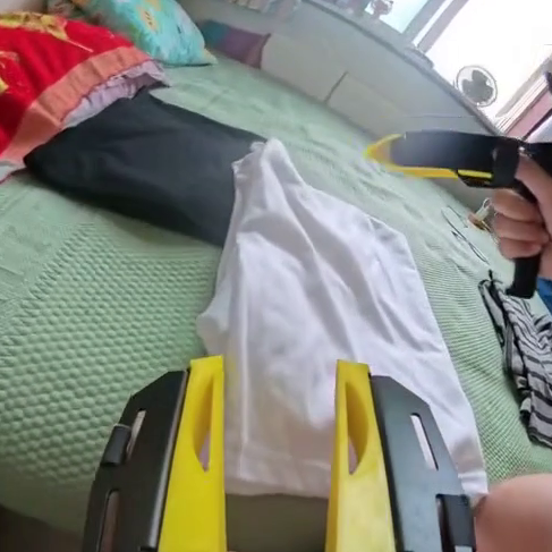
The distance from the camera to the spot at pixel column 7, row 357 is 165mm.
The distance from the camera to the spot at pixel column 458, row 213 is 1363mm.
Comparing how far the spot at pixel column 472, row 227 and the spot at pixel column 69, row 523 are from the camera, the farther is the spot at pixel column 472, row 227.
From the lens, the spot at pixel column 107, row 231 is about 288mm away.
